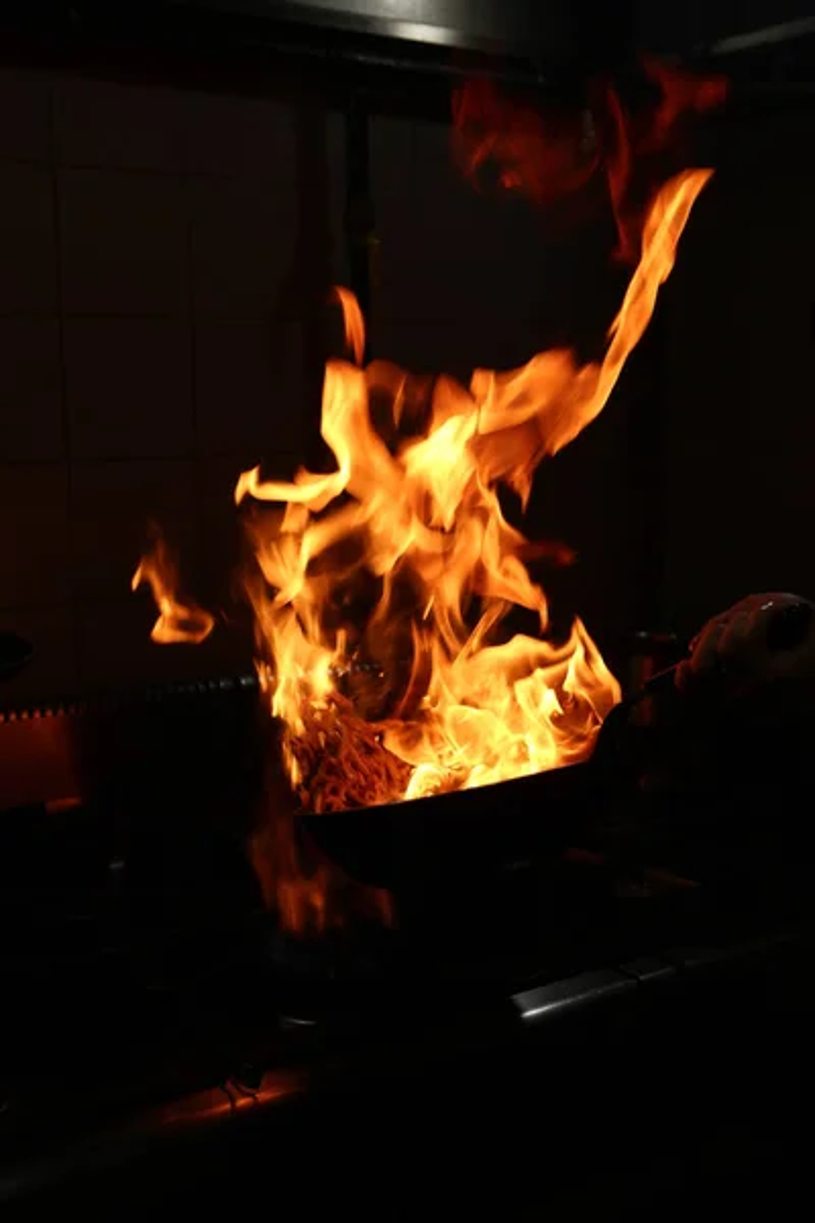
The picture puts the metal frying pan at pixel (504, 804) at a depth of 1.68 meters.
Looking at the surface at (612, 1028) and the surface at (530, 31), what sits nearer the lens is the surface at (612, 1028).
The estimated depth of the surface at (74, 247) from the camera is 2.22 meters.
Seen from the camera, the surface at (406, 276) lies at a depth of 2.47 meters.
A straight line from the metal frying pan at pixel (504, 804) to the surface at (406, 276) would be 0.97 meters long.
